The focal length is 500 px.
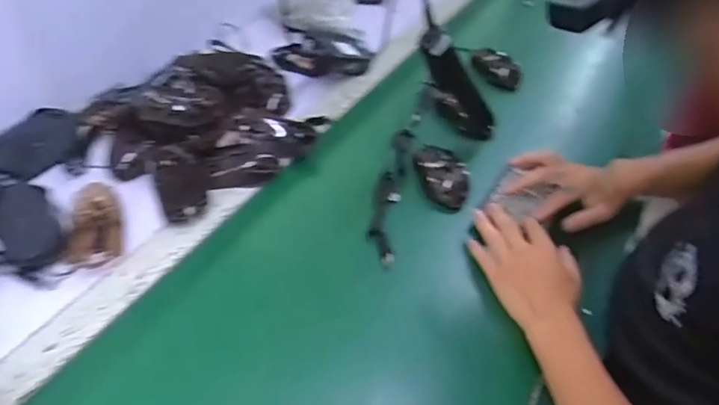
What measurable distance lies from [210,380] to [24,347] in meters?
0.185

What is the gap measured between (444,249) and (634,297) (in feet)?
0.708

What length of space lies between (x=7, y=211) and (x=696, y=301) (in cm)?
70.5

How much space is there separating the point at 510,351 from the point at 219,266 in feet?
1.085

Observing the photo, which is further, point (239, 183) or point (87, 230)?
point (239, 183)

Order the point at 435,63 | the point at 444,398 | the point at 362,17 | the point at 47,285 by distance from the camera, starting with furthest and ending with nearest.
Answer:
the point at 362,17 → the point at 435,63 → the point at 47,285 → the point at 444,398

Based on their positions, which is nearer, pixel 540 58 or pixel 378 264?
pixel 378 264

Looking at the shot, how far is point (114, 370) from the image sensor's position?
19.30 inches

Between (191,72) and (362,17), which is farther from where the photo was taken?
(362,17)

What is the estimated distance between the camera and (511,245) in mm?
584

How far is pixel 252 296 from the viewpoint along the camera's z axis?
1.772ft

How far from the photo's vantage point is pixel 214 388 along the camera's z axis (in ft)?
1.651

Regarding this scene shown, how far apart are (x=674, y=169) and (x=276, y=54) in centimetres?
64.7

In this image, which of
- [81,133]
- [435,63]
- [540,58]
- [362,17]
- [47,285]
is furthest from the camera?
[540,58]

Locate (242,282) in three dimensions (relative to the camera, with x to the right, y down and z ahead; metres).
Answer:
(-0.128, 0.088, 0.550)

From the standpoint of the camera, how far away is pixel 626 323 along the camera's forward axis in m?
0.519

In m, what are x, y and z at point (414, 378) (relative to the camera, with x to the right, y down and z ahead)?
(0.055, 0.175, 0.498)

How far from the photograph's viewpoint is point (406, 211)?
2.190 feet

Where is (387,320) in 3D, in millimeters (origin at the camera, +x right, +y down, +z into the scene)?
(30, 127, 542)

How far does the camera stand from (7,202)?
22.74 inches

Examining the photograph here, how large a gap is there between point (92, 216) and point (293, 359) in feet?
1.004

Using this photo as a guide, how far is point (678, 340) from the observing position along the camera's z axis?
0.444 m

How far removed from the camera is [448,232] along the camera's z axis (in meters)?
0.655
